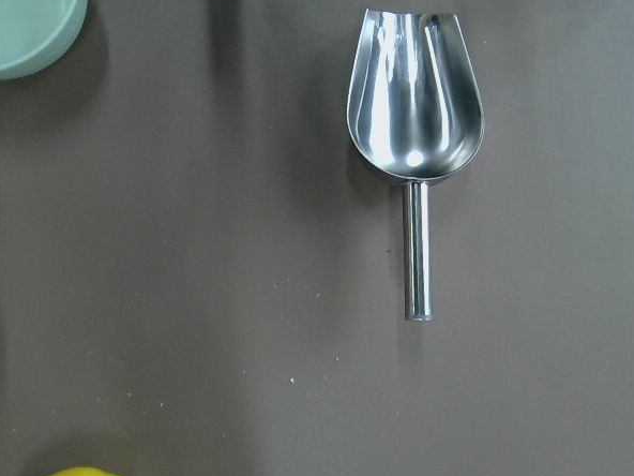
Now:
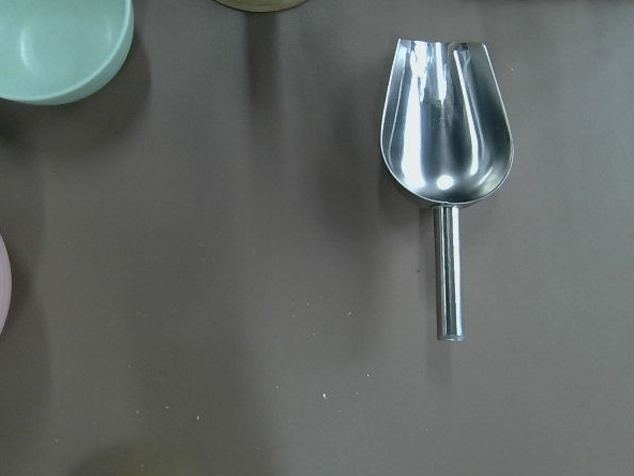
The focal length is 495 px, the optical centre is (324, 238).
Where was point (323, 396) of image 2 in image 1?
[291, 380]
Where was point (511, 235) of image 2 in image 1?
[483, 213]
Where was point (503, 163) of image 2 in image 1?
[474, 137]
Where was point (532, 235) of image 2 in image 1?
[505, 213]
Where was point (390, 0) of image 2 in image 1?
out of view
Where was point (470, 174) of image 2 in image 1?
[441, 149]
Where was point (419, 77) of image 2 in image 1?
[387, 51]
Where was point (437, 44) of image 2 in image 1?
[407, 16]
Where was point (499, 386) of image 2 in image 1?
[471, 368]
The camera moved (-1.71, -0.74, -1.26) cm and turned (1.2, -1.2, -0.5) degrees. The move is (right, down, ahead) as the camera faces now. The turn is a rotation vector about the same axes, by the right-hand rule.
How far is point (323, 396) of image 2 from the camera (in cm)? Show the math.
Same point in image 1: (291, 380)
Lens distortion: small
Corrected for the turn = (291, 380) rotated by (-1.2, 1.2, 0.5) degrees = (300, 391)
Disparity in x = 300 − 323 = -23 px
Pixels from centre = 300 − 324 = -24 px
Depth = (focal length × move right − pixels from centre × move ahead) / disparity = (495 × (-1.71) − (-24) × (-1.26)) / (-23) = (-846.45 − 30.24) / (-23) = -876.69 / (-23) = 38.1 cm
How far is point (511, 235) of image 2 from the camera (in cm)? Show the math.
Same point in image 1: (483, 213)
Lens distortion: small
Corrected for the turn = (483, 213) rotated by (-1.2, 1.2, 0.5) degrees = (495, 225)
Disparity in x = 495 − 511 = -16 px
Pixels from centre = 495 − 324 = 171 px
Depth = (focal length × move right − pixels from centre × move ahead) / disparity = (495 × (-1.71) − 171 × (-1.26)) / (-16) = (-846.45 − (-215.46)) / (-16) = -630.99 / (-16) = 39.4 cm
